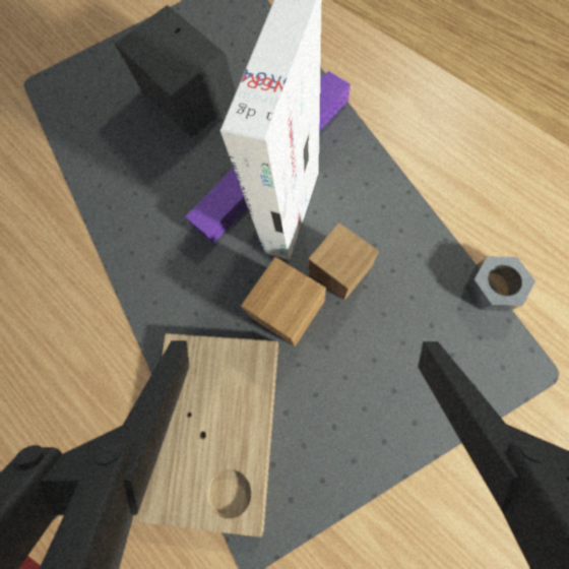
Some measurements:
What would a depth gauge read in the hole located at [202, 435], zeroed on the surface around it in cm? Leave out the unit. 0.8
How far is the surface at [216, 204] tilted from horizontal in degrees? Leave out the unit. 0
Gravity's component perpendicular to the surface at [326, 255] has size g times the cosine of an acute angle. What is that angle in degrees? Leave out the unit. 0
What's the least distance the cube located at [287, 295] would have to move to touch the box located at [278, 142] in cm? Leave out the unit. 1.4
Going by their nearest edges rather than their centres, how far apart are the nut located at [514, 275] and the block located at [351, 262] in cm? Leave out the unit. 7.6
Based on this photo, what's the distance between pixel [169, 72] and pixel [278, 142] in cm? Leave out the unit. 19.6
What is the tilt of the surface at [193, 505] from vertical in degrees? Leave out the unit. 90
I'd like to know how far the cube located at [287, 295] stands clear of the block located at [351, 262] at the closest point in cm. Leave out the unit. 1.1
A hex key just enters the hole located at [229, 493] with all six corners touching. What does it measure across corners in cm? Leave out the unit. 3.2
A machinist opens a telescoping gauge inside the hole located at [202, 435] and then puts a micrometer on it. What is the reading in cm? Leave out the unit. 0.6
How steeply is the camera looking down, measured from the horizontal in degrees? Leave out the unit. 74
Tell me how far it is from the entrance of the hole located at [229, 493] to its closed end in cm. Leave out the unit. 0.7
